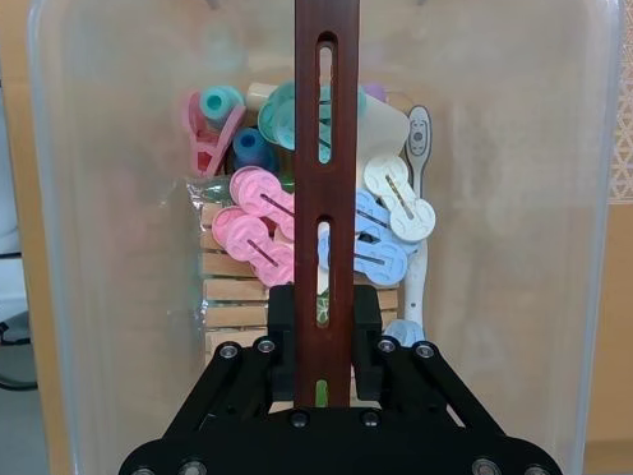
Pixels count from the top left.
the spot at pixel x=44, y=332 observed depth: 13.6 inches
the spot at pixel x=13, y=27 distance from lens: 12.2 inches
the spot at pixel x=351, y=64 z-depth: 6.1 inches
the spot at pixel x=319, y=176 distance to camera: 6.2 inches
the spot at pixel x=536, y=455 camera depth: 4.5 inches
the spot at pixel x=244, y=368 range from camera: 5.8 inches
the spot at pixel x=360, y=336 camera depth: 6.2 inches
the spot at pixel x=351, y=64 to the spot at pixel x=13, y=27 straight line: 10.6 inches
